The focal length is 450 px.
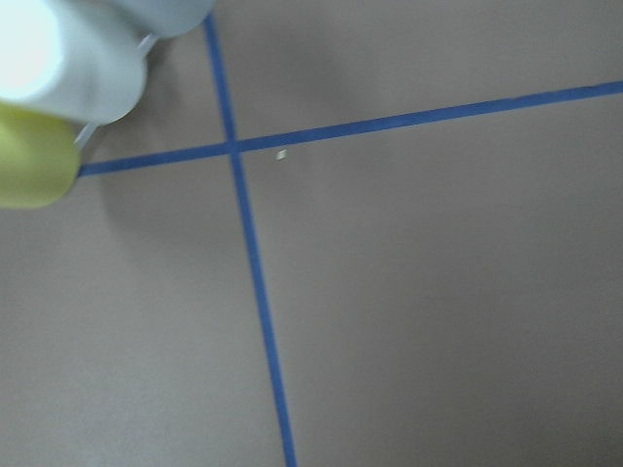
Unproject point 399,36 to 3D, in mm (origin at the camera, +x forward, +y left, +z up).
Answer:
(366, -71, 162)

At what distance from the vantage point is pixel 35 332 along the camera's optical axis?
1.307ft

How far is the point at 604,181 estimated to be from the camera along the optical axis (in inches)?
14.89

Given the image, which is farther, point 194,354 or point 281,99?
point 194,354

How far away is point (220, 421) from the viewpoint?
1.333 feet

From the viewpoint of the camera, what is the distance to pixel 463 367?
39.8 centimetres

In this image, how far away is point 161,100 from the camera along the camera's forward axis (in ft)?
1.228

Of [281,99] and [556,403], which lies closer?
[281,99]

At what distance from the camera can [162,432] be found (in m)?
0.408

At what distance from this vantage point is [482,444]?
0.406 meters

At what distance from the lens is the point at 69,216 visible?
0.386 meters

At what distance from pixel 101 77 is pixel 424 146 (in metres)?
0.245

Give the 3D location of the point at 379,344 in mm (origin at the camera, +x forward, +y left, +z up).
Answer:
(396, -59, -95)

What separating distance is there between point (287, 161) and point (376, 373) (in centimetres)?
20.0

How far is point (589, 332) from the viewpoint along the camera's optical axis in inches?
15.49

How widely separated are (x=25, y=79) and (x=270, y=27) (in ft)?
0.663

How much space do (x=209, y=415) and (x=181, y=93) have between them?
28.1 cm

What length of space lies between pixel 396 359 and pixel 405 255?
9.3 cm

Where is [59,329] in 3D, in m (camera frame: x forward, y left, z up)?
(0.398, 0.222, -0.082)

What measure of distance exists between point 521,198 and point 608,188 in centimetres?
7.4

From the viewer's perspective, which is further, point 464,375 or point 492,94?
point 464,375
